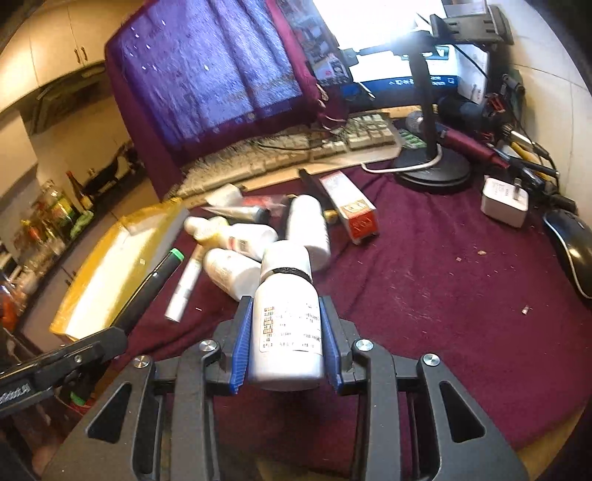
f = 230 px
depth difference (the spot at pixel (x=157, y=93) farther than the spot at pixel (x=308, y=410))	25.0 cm.
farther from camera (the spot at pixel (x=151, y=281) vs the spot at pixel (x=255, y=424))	The spot at pixel (x=151, y=281).
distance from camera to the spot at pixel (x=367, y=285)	15.7 cm.
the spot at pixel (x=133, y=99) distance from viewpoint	35.3 cm.
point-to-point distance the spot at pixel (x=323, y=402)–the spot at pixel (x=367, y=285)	8.7 cm.
